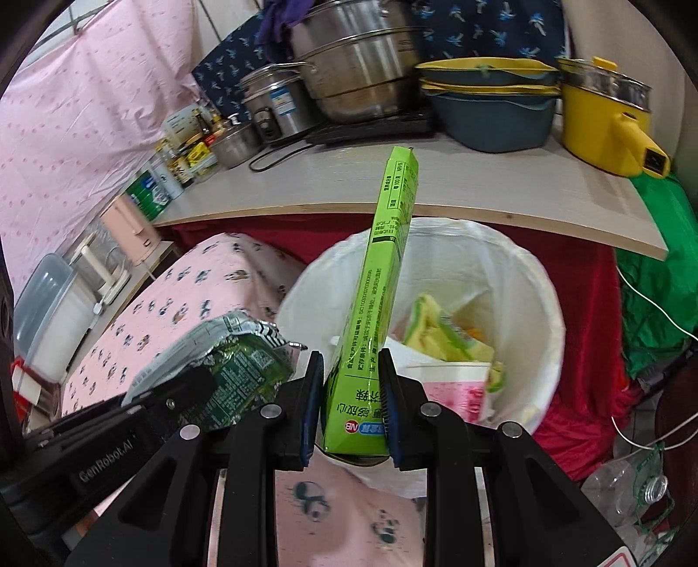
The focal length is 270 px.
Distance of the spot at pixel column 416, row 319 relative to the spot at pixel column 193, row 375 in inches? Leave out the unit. 9.7
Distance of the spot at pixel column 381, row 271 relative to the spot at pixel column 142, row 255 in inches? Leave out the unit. 38.0
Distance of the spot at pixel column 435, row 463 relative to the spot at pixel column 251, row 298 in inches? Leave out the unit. 12.6
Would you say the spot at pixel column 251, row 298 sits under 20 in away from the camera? yes
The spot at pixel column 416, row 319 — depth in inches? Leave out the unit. 12.2
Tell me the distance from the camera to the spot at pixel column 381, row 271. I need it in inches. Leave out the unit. 4.2
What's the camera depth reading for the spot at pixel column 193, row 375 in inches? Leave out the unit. 5.0
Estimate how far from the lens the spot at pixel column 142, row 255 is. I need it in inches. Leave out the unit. 28.5
